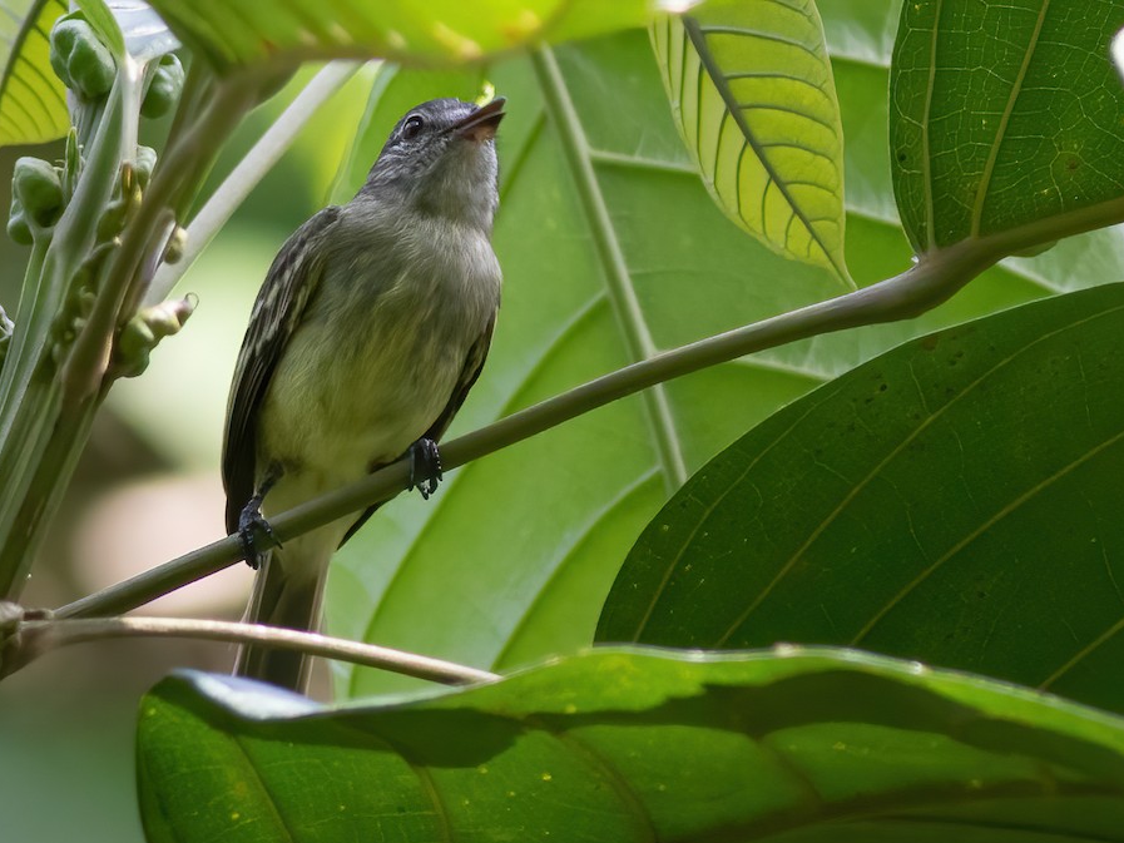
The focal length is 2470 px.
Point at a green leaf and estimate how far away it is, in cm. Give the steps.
Pixel: (587, 338)
Edge pixels: (346, 684), (887, 53)
Span in pixels = sqrt((887 - 346)^2 + (684 - 53)^2) = 831 px
Actual span ≈ 14.2 cm
Depth = focal length * actual span / span in pixels = 2470 * 14.2 / 831 = 42.2 cm
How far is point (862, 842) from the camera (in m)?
0.30
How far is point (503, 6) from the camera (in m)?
0.27
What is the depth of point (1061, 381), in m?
0.33
